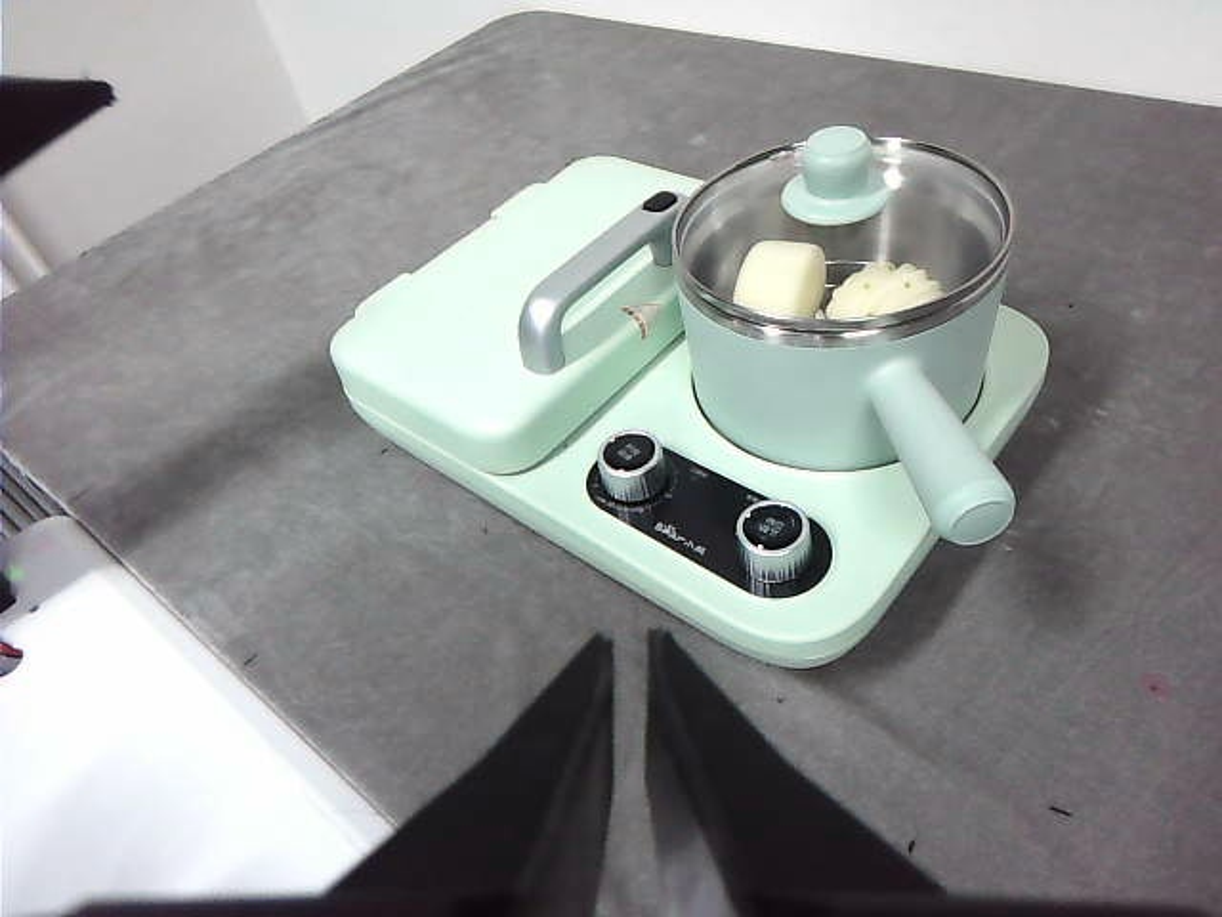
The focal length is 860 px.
<question>Confirm or deny: the small mint-green cylindrical steamer is wider than 0.2 meters.</question>
<answer>No.</answer>
<question>how far away is the small mint-green cylindrical steamer from the camera in this shot
Answer in m. No need to be exact.</question>
<answer>The depth is 0.39 meters.</answer>
